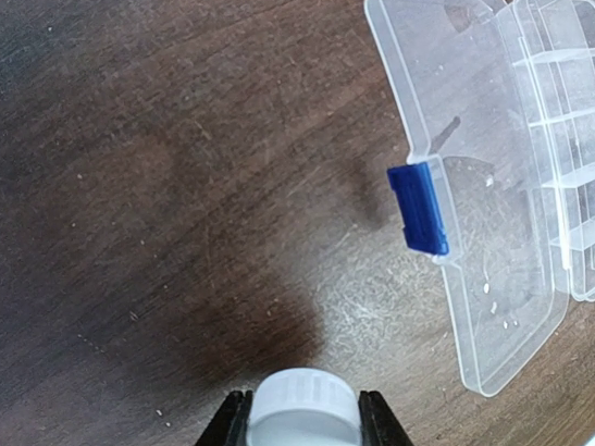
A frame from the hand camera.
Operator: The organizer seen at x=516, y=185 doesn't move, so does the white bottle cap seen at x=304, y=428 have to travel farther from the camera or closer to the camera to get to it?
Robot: farther
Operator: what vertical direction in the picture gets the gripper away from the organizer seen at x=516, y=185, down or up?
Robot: down
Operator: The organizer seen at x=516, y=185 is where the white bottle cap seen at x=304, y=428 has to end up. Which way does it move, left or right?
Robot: right
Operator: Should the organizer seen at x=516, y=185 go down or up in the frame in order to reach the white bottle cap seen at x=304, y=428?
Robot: down
